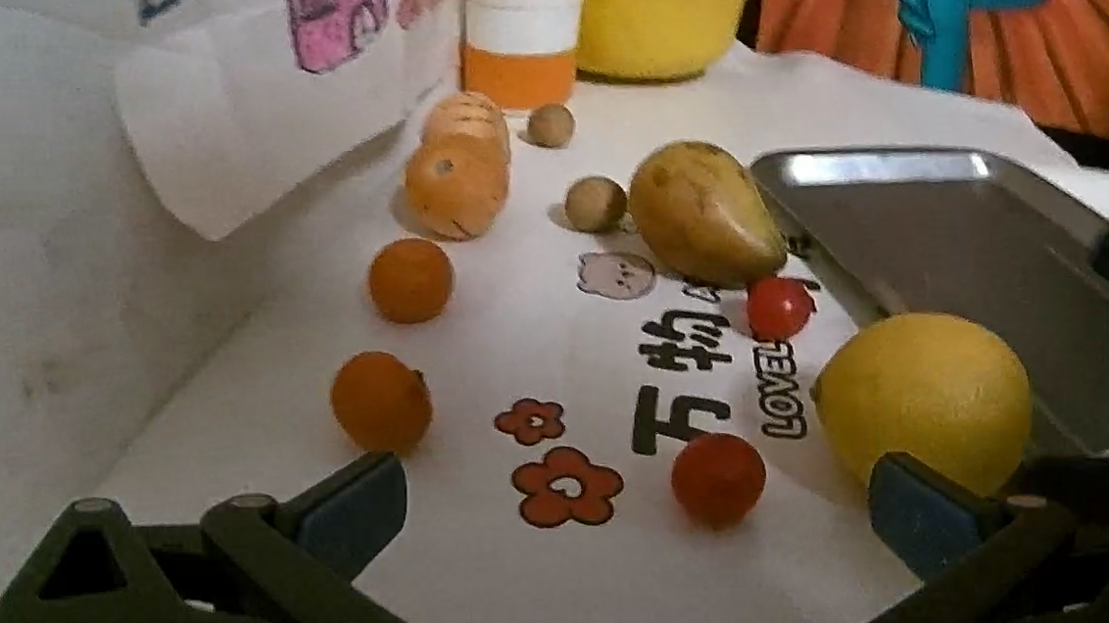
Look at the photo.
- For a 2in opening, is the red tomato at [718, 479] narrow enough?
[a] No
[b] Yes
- b
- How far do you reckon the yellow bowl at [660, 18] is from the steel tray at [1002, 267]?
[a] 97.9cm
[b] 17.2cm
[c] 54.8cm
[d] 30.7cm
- d
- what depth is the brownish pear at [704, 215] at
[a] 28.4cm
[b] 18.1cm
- a
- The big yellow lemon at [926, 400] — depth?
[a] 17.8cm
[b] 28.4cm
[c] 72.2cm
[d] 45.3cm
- a
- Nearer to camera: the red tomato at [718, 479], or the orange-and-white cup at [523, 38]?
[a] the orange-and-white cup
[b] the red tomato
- b
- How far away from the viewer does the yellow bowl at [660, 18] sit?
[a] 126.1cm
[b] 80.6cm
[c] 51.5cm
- c
